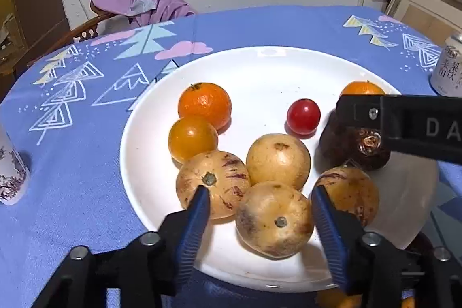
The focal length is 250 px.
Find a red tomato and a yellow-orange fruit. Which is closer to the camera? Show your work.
Red tomato: at (303, 116), depth: about 20.1 cm
Yellow-orange fruit: at (192, 139), depth: about 16.8 cm
Compare the depths: 16.8 < 20.1
Answer: yellow-orange fruit
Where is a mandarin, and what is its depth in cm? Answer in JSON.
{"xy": [204, 103], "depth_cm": 19.3}
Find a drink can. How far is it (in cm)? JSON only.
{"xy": [454, 65], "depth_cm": 25.1}
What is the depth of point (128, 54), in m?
0.35
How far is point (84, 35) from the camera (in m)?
0.81
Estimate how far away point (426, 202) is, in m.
0.14
